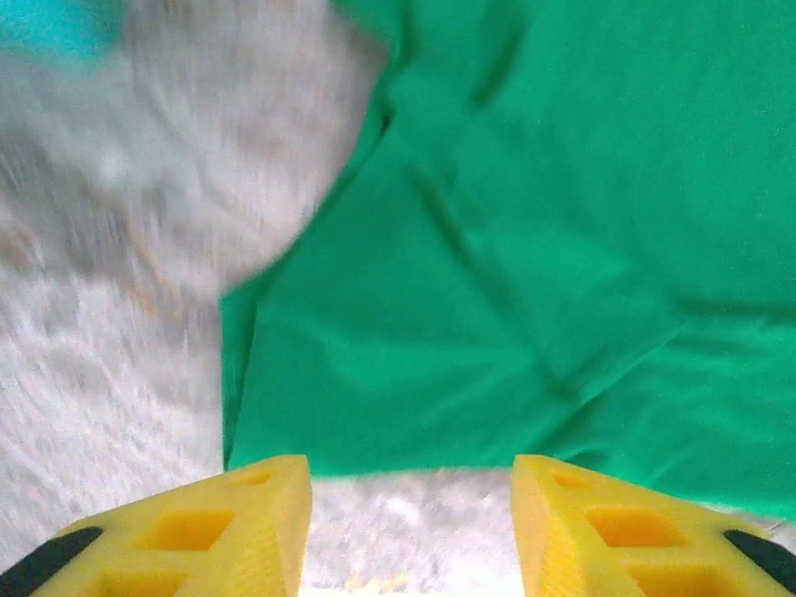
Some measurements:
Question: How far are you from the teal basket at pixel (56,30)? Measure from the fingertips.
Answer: 18.7 centimeters

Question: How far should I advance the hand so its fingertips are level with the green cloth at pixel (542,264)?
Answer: 15.0 centimeters

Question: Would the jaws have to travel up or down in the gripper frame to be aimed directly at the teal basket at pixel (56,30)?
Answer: up

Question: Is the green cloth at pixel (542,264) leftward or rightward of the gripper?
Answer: right

